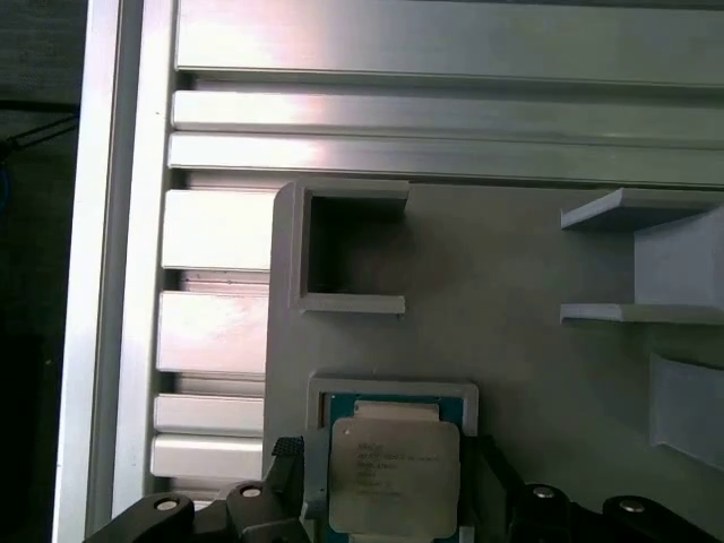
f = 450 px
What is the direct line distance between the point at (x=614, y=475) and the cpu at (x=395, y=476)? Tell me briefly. Estimated: 0.082 metres.
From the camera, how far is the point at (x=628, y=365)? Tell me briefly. About 0.163 metres from the camera.
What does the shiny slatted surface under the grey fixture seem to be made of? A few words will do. Metal, probably aluminium
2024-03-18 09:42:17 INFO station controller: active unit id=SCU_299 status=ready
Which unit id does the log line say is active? The active unit id in the log is SCU_299.
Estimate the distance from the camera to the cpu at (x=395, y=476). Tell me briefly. 0.147 metres or so.
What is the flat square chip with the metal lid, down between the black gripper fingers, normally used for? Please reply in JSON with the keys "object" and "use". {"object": "computer processor", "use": "running programs and doing calculations in a computer"}
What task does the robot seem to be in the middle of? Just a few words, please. Picking up or placing a computer chip
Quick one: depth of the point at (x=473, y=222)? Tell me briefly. Roughly 0.167 metres.
